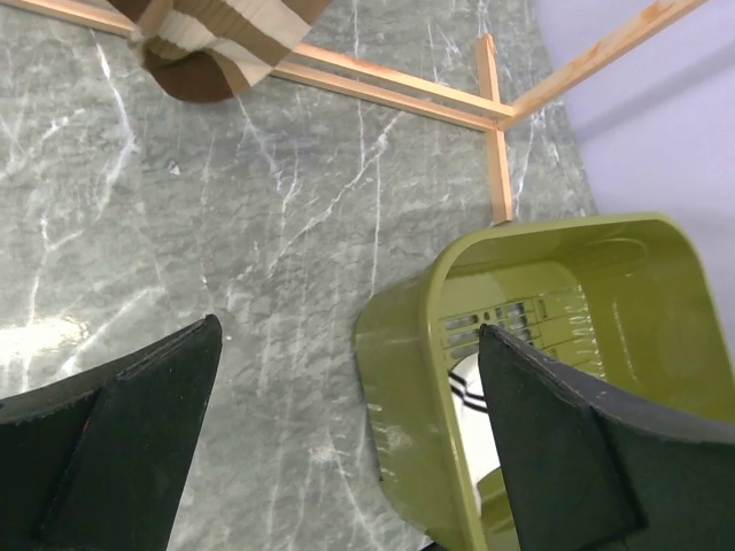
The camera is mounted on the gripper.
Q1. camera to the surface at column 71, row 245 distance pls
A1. approx. 14.1 inches

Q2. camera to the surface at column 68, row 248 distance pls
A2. approx. 14.0 inches

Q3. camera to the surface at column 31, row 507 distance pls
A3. approx. 2.7 inches

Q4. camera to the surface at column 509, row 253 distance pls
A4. approx. 17.8 inches

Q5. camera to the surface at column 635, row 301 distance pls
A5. approx. 21.2 inches

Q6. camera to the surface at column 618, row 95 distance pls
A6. approx. 26.5 inches

